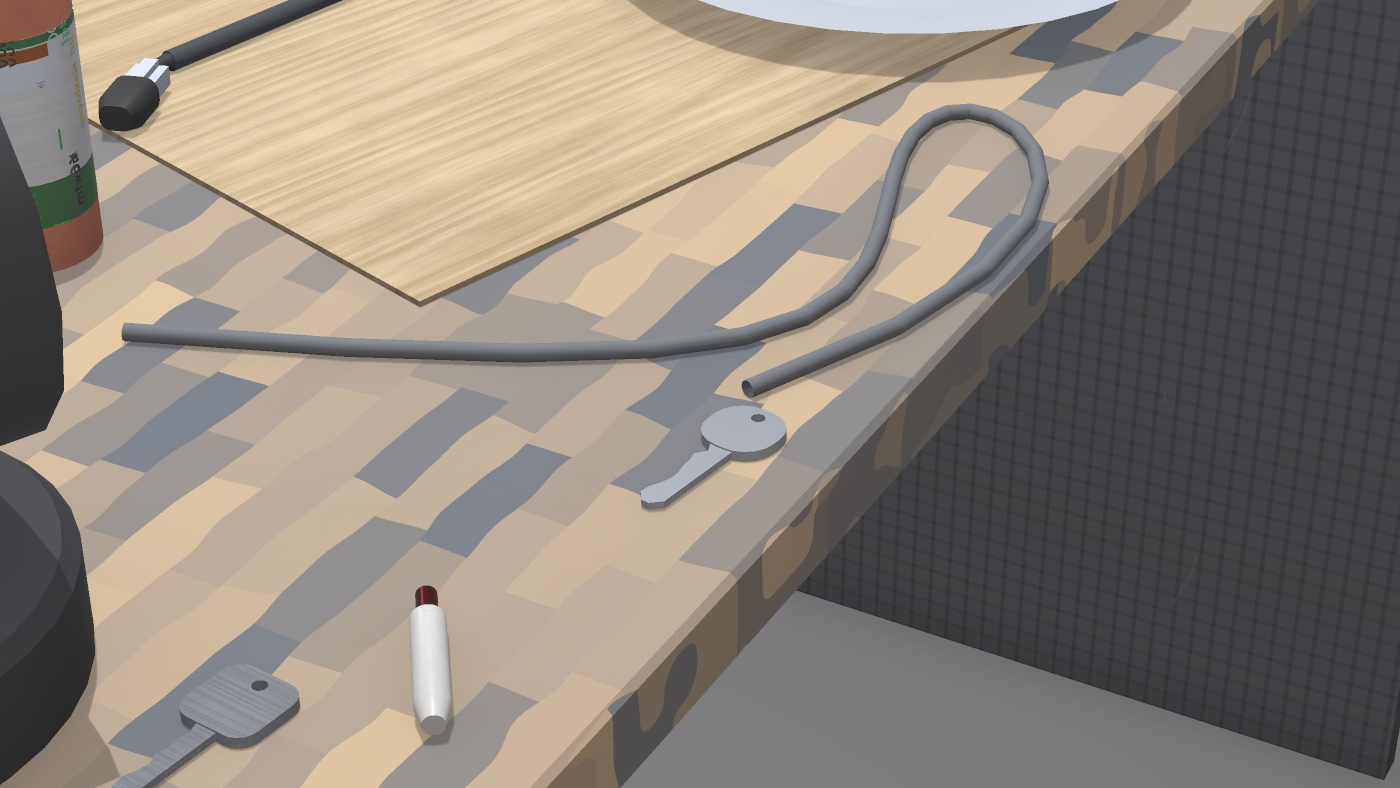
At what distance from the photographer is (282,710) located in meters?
0.632

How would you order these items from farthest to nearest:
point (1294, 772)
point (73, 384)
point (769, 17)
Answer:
point (1294, 772) → point (769, 17) → point (73, 384)

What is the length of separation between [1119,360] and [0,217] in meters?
1.063

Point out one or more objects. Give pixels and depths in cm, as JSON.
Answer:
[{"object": "key", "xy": [723, 446], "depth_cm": 72.6}]

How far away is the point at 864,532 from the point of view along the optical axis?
1714mm

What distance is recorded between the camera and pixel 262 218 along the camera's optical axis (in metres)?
0.841

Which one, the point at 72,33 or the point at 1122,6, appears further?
the point at 1122,6

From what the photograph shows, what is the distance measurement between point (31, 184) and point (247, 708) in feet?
0.756

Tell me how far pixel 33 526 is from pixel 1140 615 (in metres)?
1.087

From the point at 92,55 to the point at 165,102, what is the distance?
4.8 cm

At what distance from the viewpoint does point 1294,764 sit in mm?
1618

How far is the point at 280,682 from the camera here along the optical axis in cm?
64.1

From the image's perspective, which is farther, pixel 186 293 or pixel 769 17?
pixel 769 17

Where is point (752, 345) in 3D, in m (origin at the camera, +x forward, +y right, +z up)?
(0.777, 0.015, 0.014)

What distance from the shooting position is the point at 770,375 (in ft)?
2.472

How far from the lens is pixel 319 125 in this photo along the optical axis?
89.2 cm

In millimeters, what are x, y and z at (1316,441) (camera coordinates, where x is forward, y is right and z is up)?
(1518, 344, -26)

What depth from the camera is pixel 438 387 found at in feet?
2.487
